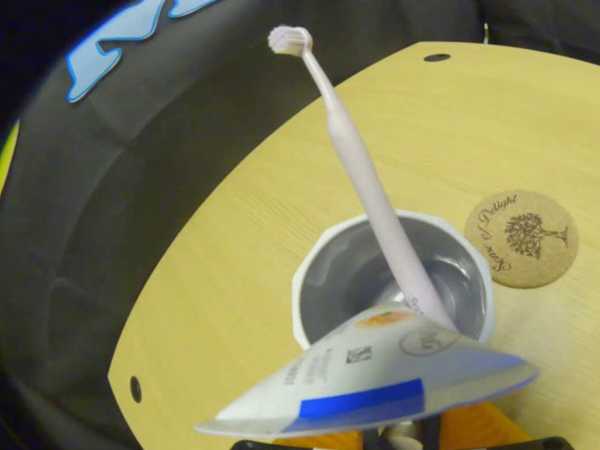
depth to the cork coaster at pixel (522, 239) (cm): 21
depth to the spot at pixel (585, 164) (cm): 20
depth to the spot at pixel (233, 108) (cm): 45
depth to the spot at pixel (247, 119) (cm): 48
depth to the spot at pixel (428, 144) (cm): 34
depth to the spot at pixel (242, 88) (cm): 44
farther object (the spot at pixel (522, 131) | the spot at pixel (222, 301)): spot at pixel (222, 301)
